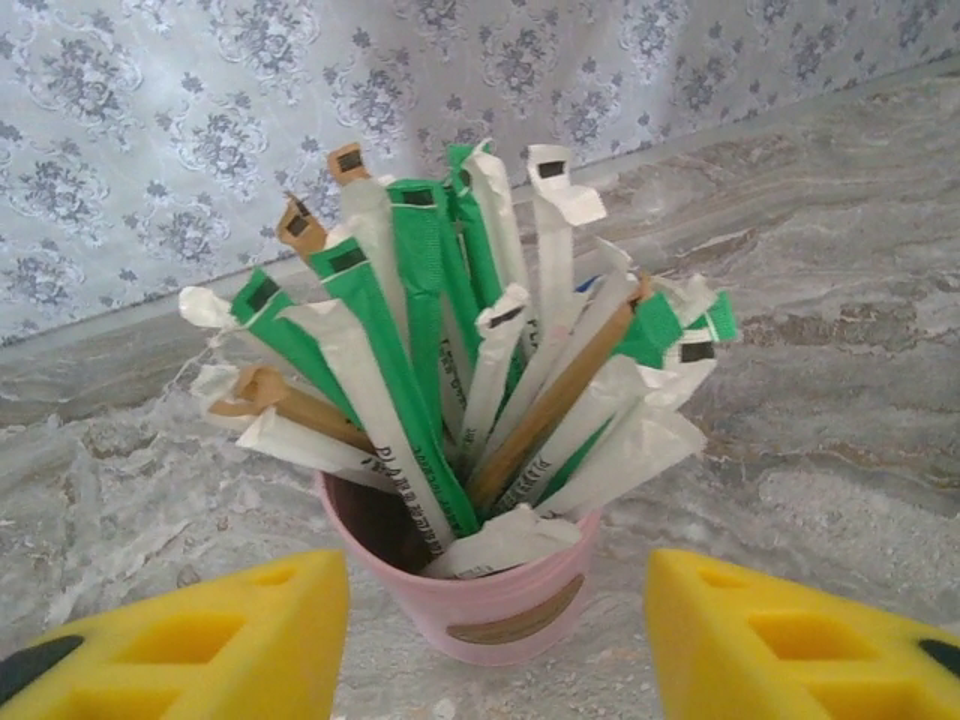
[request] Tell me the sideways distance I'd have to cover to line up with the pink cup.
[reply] 3 mm right
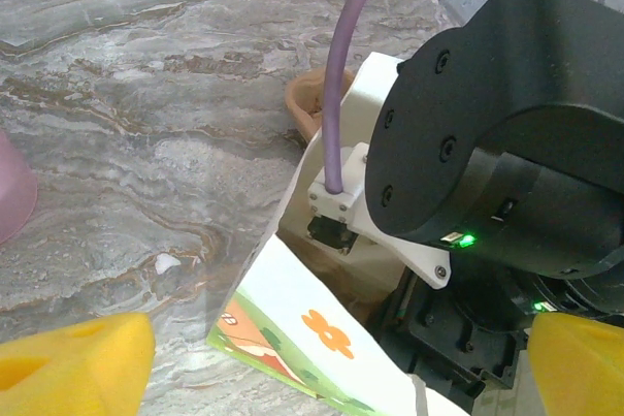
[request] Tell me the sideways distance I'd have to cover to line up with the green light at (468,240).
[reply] 31 mm right
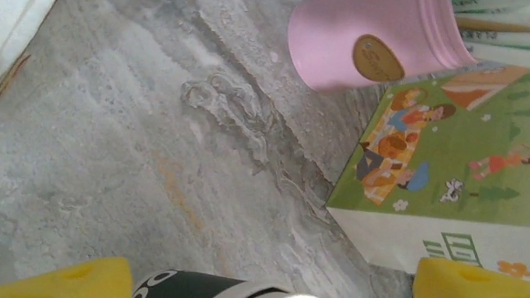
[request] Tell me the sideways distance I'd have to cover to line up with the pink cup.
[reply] 89 mm right
